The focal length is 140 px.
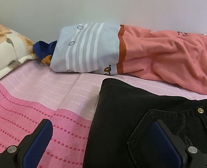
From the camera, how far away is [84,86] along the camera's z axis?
0.271 m

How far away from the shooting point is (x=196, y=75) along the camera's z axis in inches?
10.67

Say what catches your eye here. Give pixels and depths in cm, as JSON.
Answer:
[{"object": "black pants", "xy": [142, 147], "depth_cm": 13.0}, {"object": "pink bed sheet", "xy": [15, 110], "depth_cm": 20.1}]

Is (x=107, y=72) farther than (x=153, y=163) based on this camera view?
Yes

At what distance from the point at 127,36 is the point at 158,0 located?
0.550 ft

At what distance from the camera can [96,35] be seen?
1.012 feet

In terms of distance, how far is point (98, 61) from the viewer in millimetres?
288

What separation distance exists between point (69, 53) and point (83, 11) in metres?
0.197

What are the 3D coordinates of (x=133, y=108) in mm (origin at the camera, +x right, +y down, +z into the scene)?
(37, 30, 167)

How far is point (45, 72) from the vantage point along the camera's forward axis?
1.003 ft

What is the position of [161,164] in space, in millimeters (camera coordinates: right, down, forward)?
(59, 82, 116)

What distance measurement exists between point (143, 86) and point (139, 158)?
0.602 feet

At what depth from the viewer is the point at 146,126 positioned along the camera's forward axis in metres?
0.149

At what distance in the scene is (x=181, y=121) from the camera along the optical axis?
0.535 feet

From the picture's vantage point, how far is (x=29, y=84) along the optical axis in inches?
10.40

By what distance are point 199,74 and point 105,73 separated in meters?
0.221

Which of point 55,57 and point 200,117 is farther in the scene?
point 55,57

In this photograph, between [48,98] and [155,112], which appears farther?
[48,98]
